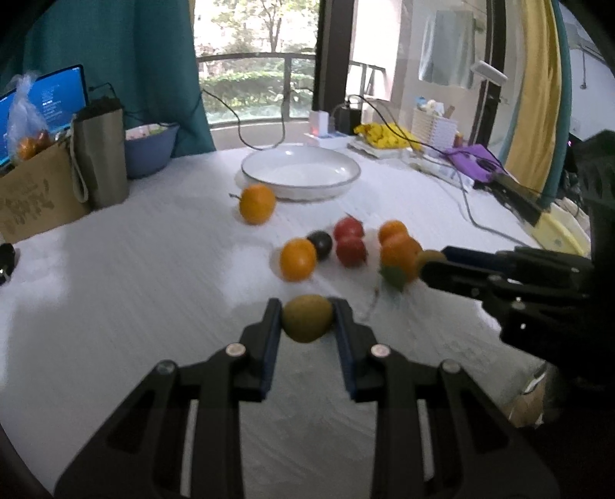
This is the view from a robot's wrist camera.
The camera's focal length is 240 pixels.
> Give the depth of the small brown-green kiwi at x=307, y=317 relative to the camera. (in millimetres) Tell me briefly.
Maybe 106mm.
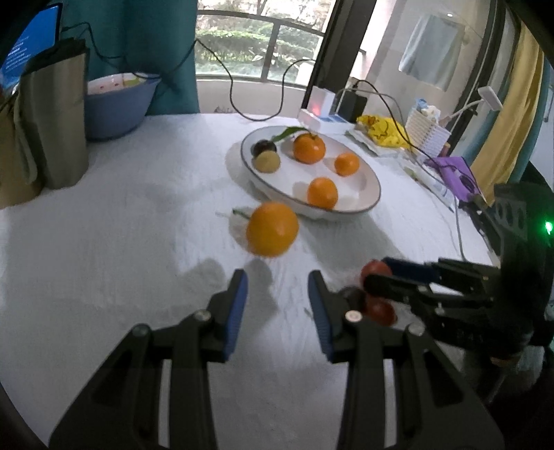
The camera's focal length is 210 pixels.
> Give the depth of pixel x=164, y=104 relative to the camera. (in millimetres) Tell me briefly.
Maybe 290mm.
